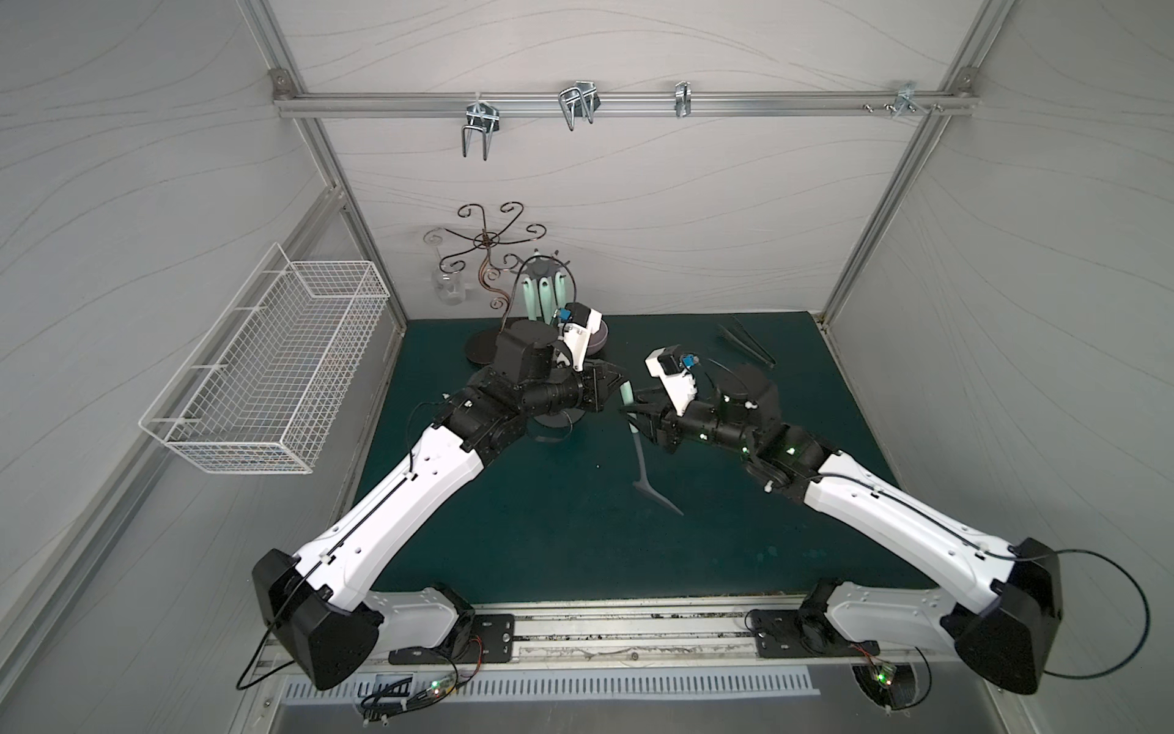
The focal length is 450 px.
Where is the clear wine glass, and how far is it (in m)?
(446, 284), 1.007 m
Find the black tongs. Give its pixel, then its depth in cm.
(759, 353), 115.9 cm
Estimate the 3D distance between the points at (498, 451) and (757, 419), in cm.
31.2
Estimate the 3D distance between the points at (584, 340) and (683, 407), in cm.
16.5
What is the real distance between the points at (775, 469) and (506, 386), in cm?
33.5
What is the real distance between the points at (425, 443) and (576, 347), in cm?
23.5
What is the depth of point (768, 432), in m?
0.556
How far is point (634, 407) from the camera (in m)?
0.652
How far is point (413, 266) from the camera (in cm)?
111.6
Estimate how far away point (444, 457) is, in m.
0.467
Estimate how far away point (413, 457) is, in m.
0.459
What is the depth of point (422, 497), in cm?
44.2
